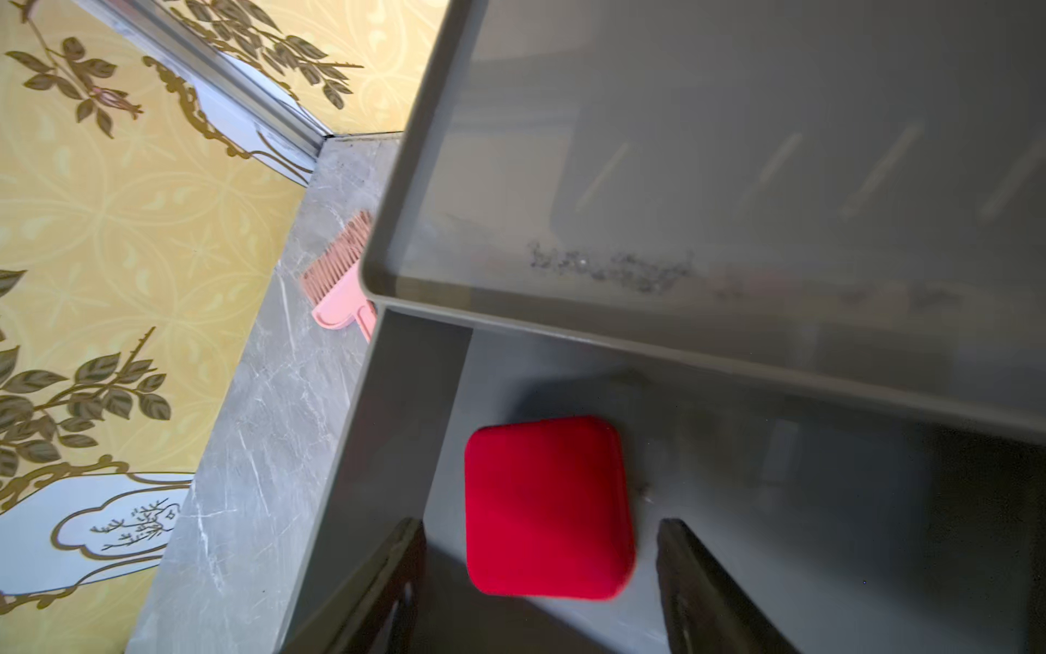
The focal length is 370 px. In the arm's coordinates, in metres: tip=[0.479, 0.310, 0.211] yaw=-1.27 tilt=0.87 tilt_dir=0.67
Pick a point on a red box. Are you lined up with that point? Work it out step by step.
Red box: pixel (546, 510)
Where the gripper would land, going straight down: (560, 528)
Offset right in the picture ≈ -0.004 m
Offset up in the picture ≈ 0.004 m
Picture right, in the arm's axes = (cos(yaw), sin(yaw)) = (cos(-1.27), sin(-1.27)) = (0.296, -0.955)
Picture up, in the arm's axes = (-sin(yaw), cos(yaw)) = (0.955, 0.296)
Move = offset right · picture right + offset up · picture up = -0.004 · (0.296, -0.955) + 0.004 · (0.955, 0.296) = (0.003, 0.005) m
Target = tip + move = (0.479, 0.310) + (0.003, 0.005) = (0.482, 0.315) m
Length of the move = √(0.003² + 0.005²) = 0.006 m
Lined up (within 0.02 m)? 0.006 < 0.02, so yes
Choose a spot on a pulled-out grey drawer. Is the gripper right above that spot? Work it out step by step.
Pulled-out grey drawer: pixel (396, 431)
Where the gripper would land, going straight down: (560, 528)
Offset right in the picture ≈ -0.068 m
Offset up in the picture ≈ 0.027 m
Picture right, in the arm's axes = (cos(yaw), sin(yaw)) = (cos(-1.27), sin(-1.27)) = (0.296, -0.955)
Picture up, in the arm's axes = (-sin(yaw), cos(yaw)) = (0.955, 0.296)
Move = offset right · picture right + offset up · picture up = -0.068 · (0.296, -0.955) + 0.027 · (0.955, 0.296) = (0.006, 0.073) m
Target = tip + move = (0.479, 0.310) + (0.006, 0.073) = (0.485, 0.383) m
Length of the move = √(0.006² + 0.073²) = 0.073 m
Lined up (within 0.02 m)? 0.073 ≥ 0.02, so no
